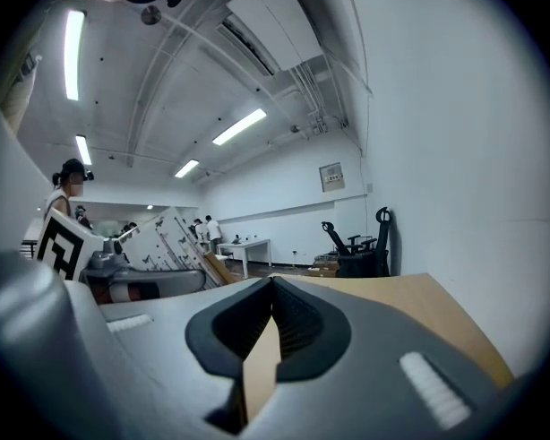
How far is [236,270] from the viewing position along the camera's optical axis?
11.048ft

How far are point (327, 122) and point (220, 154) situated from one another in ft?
9.548

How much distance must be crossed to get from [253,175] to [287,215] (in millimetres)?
1501

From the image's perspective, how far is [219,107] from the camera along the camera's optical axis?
1.987 m

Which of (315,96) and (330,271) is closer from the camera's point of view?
(315,96)

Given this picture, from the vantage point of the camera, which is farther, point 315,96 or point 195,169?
point 195,169

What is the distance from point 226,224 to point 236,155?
2.330 metres

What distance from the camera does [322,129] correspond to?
2.471 metres

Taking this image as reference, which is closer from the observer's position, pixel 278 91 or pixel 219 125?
pixel 278 91

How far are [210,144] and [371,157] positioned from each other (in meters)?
3.536

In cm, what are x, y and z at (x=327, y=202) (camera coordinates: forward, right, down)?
(274.4, 110.2, -37.0)

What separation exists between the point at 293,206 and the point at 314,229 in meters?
0.721

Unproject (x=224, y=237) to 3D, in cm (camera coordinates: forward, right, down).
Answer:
(469.3, -180.8, 65.4)

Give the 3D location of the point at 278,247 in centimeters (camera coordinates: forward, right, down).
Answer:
(349.6, 8.0, 72.1)

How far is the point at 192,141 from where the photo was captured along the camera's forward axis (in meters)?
2.818

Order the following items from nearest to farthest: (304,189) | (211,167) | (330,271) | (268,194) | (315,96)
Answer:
(315,96)
(330,271)
(304,189)
(268,194)
(211,167)

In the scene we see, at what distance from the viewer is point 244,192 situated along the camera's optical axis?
3.918 meters

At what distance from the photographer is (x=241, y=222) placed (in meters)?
4.171

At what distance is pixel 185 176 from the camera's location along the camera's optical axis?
461.9 centimetres

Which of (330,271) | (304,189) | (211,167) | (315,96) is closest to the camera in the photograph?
(315,96)

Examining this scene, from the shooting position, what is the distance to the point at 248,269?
3378mm

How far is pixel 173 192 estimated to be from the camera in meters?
4.294

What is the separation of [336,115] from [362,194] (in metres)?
1.626
